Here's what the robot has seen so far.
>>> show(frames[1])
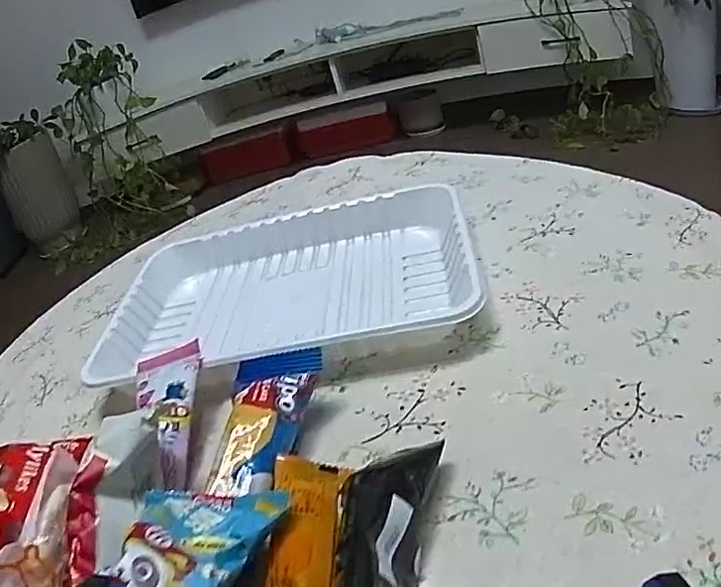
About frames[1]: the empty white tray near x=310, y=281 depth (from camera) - 45.5 centimetres.
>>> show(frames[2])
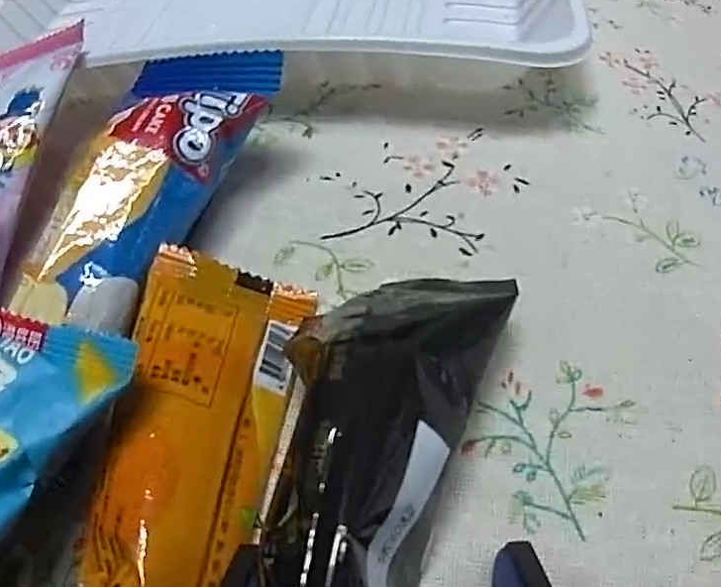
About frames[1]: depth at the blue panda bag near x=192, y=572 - 19.7 centimetres.
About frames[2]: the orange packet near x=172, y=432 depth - 11.6 centimetres.
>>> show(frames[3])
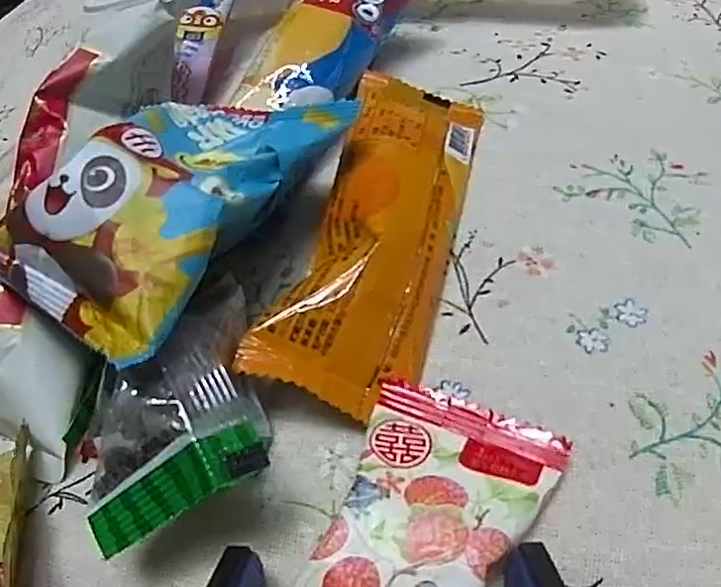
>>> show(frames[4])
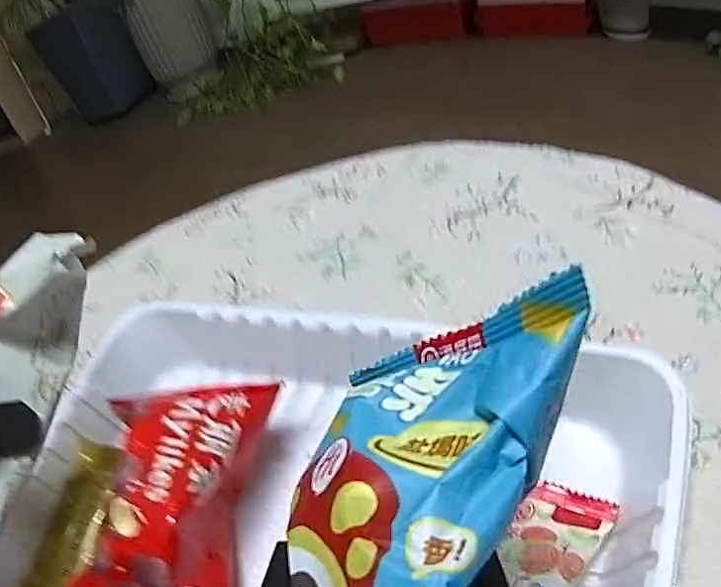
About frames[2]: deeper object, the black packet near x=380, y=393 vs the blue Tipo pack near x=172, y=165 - The blue Tipo pack.
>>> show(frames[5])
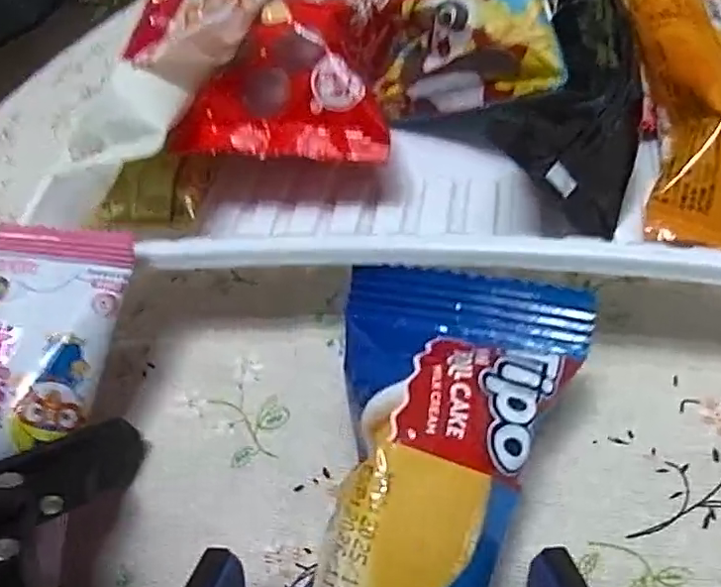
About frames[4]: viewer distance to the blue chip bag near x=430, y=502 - 8.7 centimetres.
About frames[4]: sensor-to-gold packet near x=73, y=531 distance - 21.5 centimetres.
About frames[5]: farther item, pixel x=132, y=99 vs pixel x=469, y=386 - Pixel x=132, y=99.
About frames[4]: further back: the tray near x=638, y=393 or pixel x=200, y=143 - Pixel x=200, y=143.
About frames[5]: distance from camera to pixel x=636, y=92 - 15.5 centimetres.
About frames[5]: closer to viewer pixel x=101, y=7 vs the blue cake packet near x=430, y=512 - The blue cake packet near x=430, y=512.
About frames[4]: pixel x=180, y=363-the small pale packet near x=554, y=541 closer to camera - The small pale packet near x=554, y=541.
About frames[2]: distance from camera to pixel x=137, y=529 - 10.4 centimetres.
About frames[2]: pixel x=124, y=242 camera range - 13.9 centimetres.
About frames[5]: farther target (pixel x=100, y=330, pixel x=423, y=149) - Pixel x=423, y=149.
